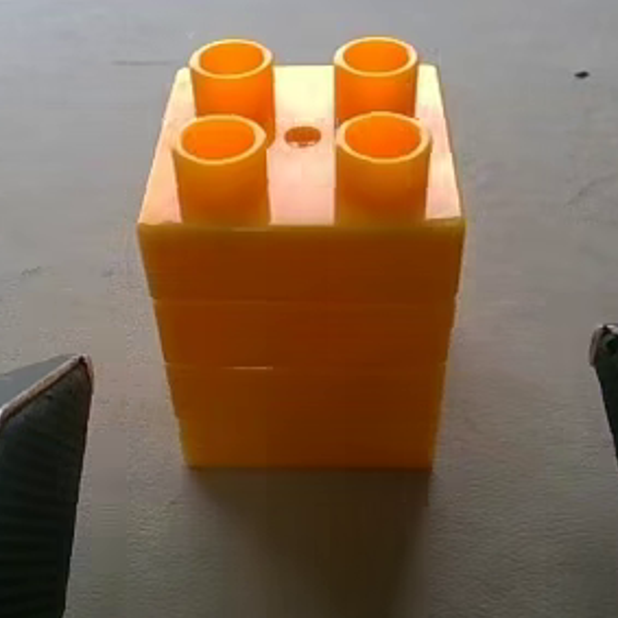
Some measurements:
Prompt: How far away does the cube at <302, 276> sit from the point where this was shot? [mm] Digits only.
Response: 95

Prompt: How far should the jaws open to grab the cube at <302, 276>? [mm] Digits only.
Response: 35

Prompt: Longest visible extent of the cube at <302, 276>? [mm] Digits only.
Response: 54

